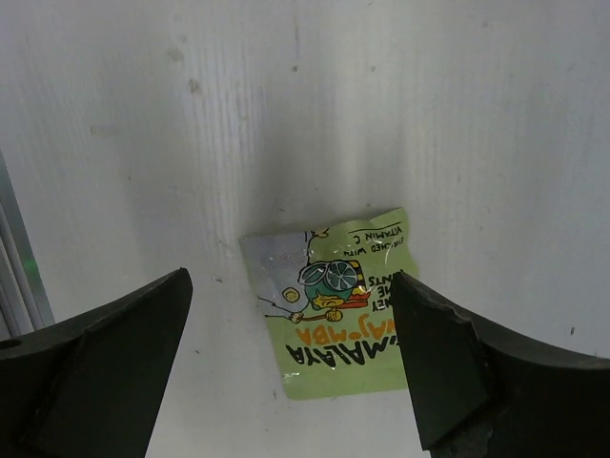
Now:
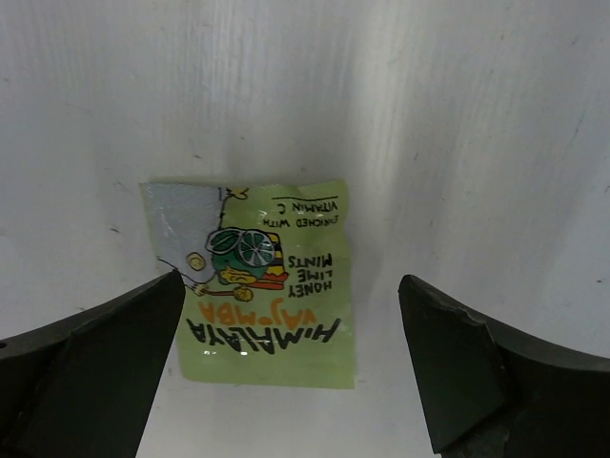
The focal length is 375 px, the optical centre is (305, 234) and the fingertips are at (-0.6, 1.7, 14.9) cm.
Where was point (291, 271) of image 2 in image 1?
[372, 289]
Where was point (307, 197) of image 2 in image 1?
[377, 227]
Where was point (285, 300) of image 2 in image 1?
[370, 314]
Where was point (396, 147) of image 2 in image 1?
[441, 174]
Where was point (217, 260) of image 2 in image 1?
[309, 291]
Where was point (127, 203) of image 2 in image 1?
[228, 257]
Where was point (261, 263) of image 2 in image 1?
[347, 287]
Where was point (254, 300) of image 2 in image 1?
[344, 318]
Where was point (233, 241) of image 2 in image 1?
[321, 272]
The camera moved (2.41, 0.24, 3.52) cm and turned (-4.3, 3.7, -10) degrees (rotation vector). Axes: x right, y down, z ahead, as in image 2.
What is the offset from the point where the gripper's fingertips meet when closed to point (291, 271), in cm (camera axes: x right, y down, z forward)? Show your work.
In image 1: (372, 289)
Lens distortion: small
Corrected for the turn = (372, 289) rotated by (4.3, -3.7, 10) degrees = (339, 269)
Parallax in x = 339 - 291 = 48 px
Pixels from centre = 339 - 305 = 34 px
Depth = (focal length * move right - pixels from centre * move ahead) / parallax = (375 * 2.41 - 34 * 3.52) / 48 = (903.75 - 119.68) / 48 = 784.07 / 48 = 16.3 cm
Right of the camera = (x - centre x) * depth / focal length = (291 - 305) * 16.3 / 375 = -0.6 cm
Down from the camera = (y - centre y) * depth / focal length = (271 - 234) * 16.3 / 375 = 1.6 cm
From the fingertips = (right, down, depth) - fingertips = (-0.6, 1.6, 16.3) - (-0.6, 1.7, 14.9) = (0.0, -0.1, 1.4) cm
Would the fingertips close on that exact spot? maybe
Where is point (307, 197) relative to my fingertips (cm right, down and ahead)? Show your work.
In image 1: (377, 227)
Lens distortion: small
Corrected for the turn = (377, 227) rotated by (4.3, -3.7, 10) degrees = (355, 210)
Parallax in x = 355 - 307 = 48 px
Pixels from centre = 355 - 305 = 50 px
Depth = (focal length * move right - pixels from centre * move ahead) / parallax = (375 * 2.41 - 50 * 3.52) / 48 = (903.75 - 176) / 48 = 727.75 / 48 = 15.2 cm
Right of the camera = (x - centre x) * depth / focal length = (307 - 305) * 15.2 / 375 = 0.1 cm
Down from the camera = (y - centre y) * depth / focal length = (197 - 234) * 15.2 / 375 = -1.5 cm
From the fingertips = (right, down, depth) - fingertips = (0.1, -1.5, 15.2) - (-0.6, 1.7, 14.9) = (0.7, -3.2, 0.3) cm
Would the fingertips close on that exact spot? no
